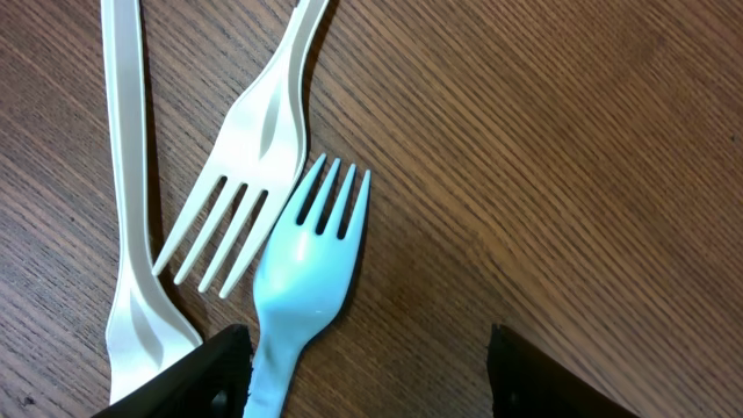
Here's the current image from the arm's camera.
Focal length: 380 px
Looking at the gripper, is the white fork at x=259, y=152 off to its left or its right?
left
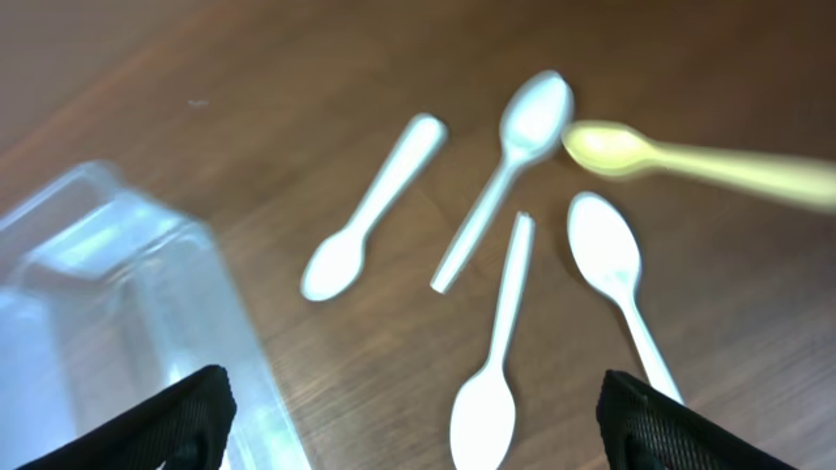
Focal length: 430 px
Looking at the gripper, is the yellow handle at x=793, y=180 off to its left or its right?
right
